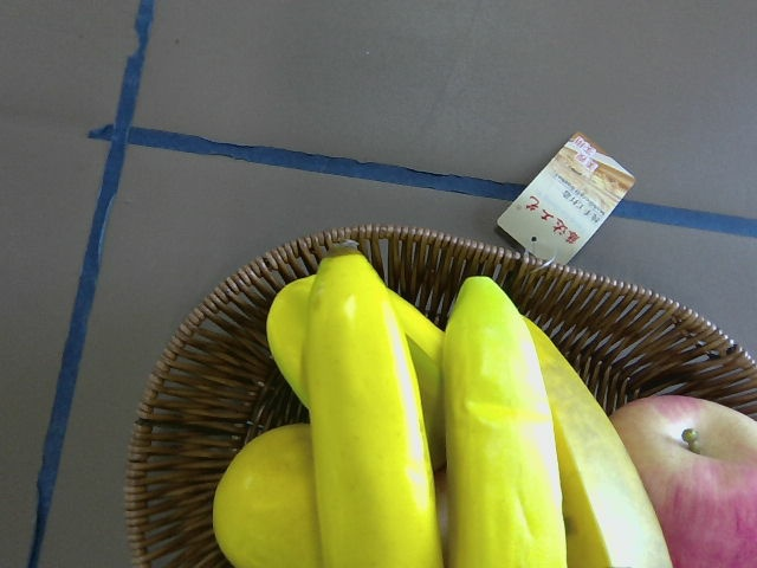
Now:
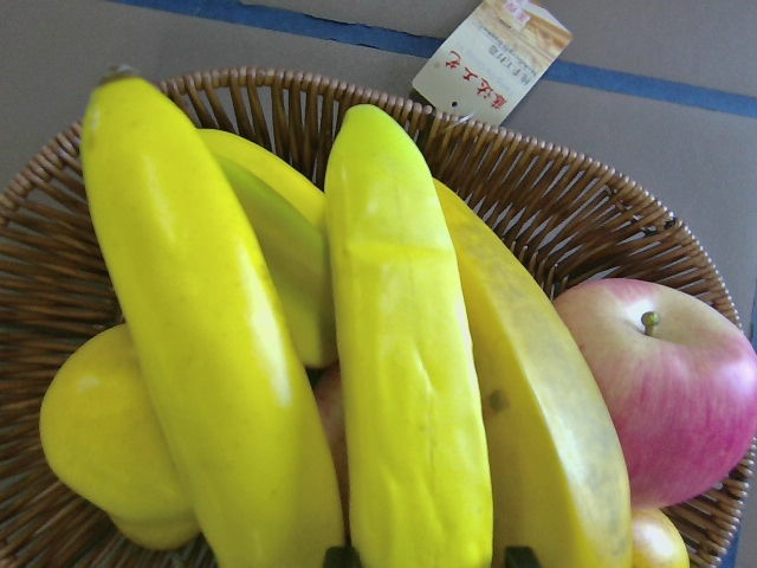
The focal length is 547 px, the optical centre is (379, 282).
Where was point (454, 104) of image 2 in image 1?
[534, 239]
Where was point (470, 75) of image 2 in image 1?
[547, 215]
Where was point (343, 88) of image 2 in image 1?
[448, 239]
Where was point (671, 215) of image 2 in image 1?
[731, 343]
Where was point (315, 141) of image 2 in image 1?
[420, 276]
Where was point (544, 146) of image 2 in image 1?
[616, 284]
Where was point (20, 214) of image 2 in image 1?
[194, 339]
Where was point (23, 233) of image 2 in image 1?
[194, 353]
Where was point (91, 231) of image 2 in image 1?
[243, 350]
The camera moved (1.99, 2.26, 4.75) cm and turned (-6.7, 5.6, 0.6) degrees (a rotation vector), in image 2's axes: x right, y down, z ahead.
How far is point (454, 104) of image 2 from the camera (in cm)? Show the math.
Match in image 1: (534, 239)
Lens distortion: small
With the camera's turn undone = (534, 239) rotated by (6.7, -5.6, -0.6) degrees = (479, 174)
Disparity in y = 174 − 104 = 70 px
Pixels from centre = 174 − 282 = -108 px
Depth = (focal length × move down − pixels from centre × move ahead) / disparity = (547 × 2.26 − (-108) × 4.75) / 70 = (1236.22 − (-513)) / 70 = 1749.22 / 70 = 25.0 cm
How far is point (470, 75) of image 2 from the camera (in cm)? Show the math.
Match in image 1: (547, 215)
Lens distortion: small
With the camera's turn undone = (547, 215) rotated by (6.7, -5.6, -0.6) degrees = (492, 150)
Disparity in y = 150 − 75 = 75 px
Pixels from centre = 150 − 282 = -132 px
Depth = (focal length × move down − pixels from centre × move ahead) / disparity = (547 × 2.26 − (-132) × 4.75) / 75 = (1236.22 − (-627)) / 75 = 1863.22 / 75 = 24.8 cm
